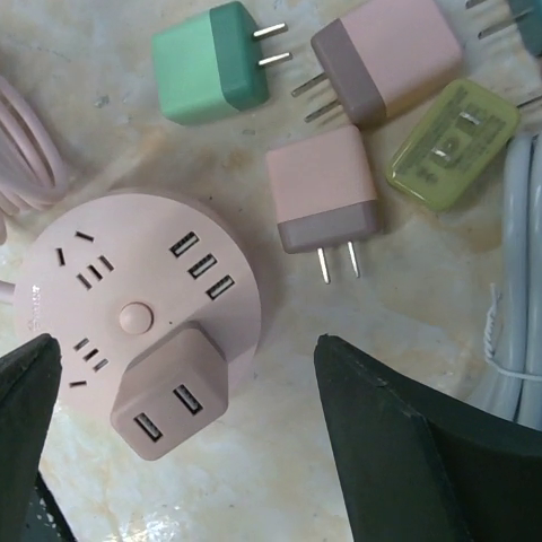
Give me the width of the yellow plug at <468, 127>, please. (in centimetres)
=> 2.6 centimetres
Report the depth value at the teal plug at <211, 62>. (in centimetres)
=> 20.9 centimetres
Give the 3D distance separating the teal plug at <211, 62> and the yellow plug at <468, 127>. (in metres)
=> 0.106 metres
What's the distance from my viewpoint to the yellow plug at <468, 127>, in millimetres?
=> 159 millimetres
